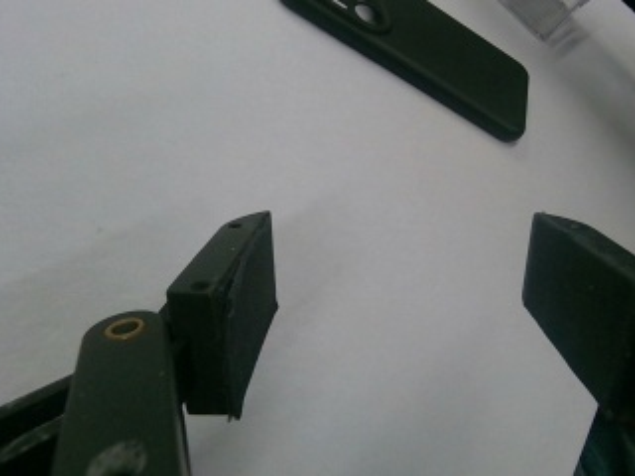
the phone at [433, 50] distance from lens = 250 mm
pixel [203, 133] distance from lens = 179 mm
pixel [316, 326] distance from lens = 158 mm
